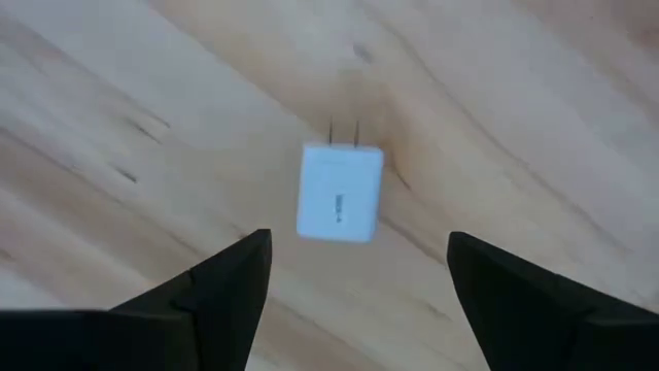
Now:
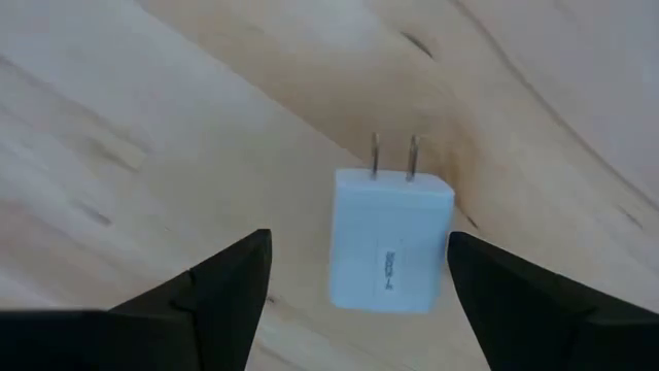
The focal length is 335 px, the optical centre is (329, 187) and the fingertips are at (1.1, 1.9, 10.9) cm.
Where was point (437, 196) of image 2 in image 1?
[370, 155]
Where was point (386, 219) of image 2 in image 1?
[336, 172]
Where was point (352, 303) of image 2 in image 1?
[313, 233]
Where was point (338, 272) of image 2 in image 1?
[304, 210]
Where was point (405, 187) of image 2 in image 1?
[351, 151]
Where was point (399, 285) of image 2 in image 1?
[346, 219]
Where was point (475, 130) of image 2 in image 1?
[404, 115]
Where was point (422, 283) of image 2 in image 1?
[363, 218]
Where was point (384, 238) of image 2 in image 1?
[336, 185]
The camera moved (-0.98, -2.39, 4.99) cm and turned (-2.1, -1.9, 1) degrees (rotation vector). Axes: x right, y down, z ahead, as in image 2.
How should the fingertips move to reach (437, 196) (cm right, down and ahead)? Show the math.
In image 1: (370, 155)
Lens distortion: small
With the camera's turn undone = (370, 155) rotated by (2.1, 1.9, -1) degrees = (381, 142)
Disparity in x = 381 - 437 = -56 px
Pixels from centre = 381 - 329 = 52 px
Depth = (focal length * move right - pixels from centre * move ahead) / disparity = (335 * (-0.98) - 52 * 4.99) / (-56) = (-328.3 - 259.48) / (-56) = -587.78 / (-56) = 10.5 cm
Right of the camera = (x - centre x) * depth / focal length = (437 - 329) * 10.5 / 335 = 3.4 cm
Down from the camera = (y - centre y) * depth / focal length = (196 - 187) * 10.5 / 335 = 0.3 cm
From the fingertips = (right, down, depth) - fingertips = (3.4, 0.3, 10.5) - (1.1, 1.9, 10.9) = (2.3, -1.6, -0.4) cm
Would closing now pinch that exact spot? maybe
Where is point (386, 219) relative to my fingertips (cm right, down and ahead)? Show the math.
In image 1: (336, 172)
Lens distortion: small
With the camera's turn undone = (336, 172) rotated by (2.1, 1.9, -1) degrees = (347, 159)
Disparity in y = 159 - 219 = -60 px
Pixels from centre = 159 - 187 = -28 px
Depth = (focal length * move down - pixels from centre * move ahead) / disparity = (335 * (-2.39) - (-28) * 4.99) / (-60) = (-800.65 - (-139.72)) / (-60) = -660.93 / (-60) = 11.0 cm
Right of the camera = (x - centre x) * depth / focal length = (386 - 329) * 11.0 / 335 = 1.9 cm
Down from the camera = (y - centre y) * depth / focal length = (219 - 187) * 11.0 / 335 = 1.1 cm
From the fingertips = (right, down, depth) - fingertips = (1.9, 1.1, 11.0) - (1.1, 1.9, 10.9) = (0.8, -0.8, 0.1) cm
Would closing now pinch that exact spot? yes
